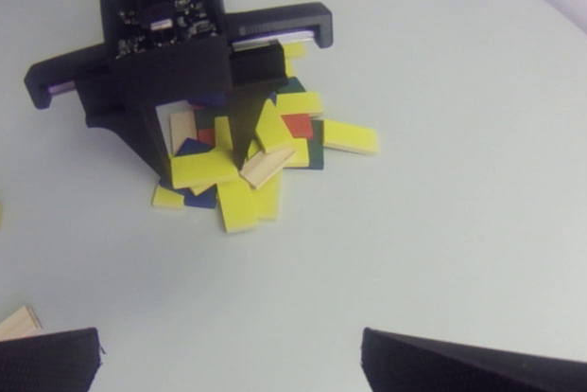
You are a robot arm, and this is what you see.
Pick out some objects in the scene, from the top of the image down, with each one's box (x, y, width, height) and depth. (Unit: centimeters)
yellow block: [276, 92, 47, 24], 31.6 cm
yellow block: [255, 100, 40, 52], 29.2 cm
natural wooden block: [169, 110, 29, 44], 32.3 cm
red block: [282, 114, 32, 26], 30.7 cm
yellow block: [215, 116, 18, 37], 30.5 cm
yellow block: [323, 120, 56, 34], 30.4 cm
natural wooden block: [240, 149, 55, 40], 28.9 cm
yellow block: [170, 150, 68, 39], 28.5 cm
yellow block: [253, 171, 30, 50], 28.9 cm
yellow block: [217, 178, 41, 55], 28.2 cm
yellow block: [152, 184, 32, 25], 29.5 cm

